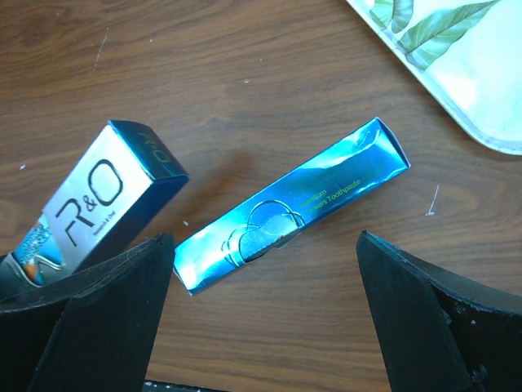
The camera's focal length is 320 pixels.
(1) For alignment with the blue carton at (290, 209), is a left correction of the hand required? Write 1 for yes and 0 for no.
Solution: 0
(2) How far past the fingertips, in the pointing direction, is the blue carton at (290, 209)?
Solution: Around 2.2 inches.
